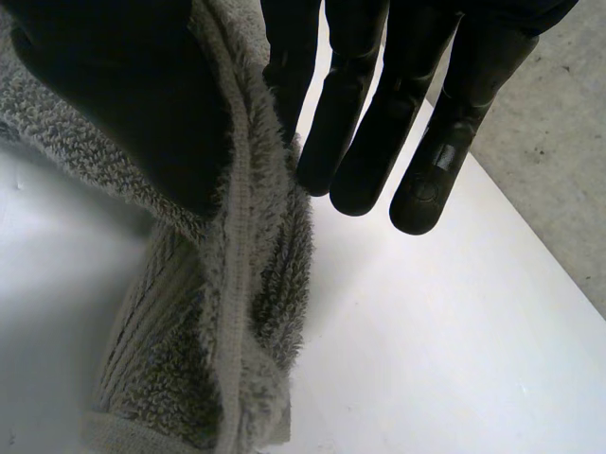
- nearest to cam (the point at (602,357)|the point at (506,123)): the point at (602,357)
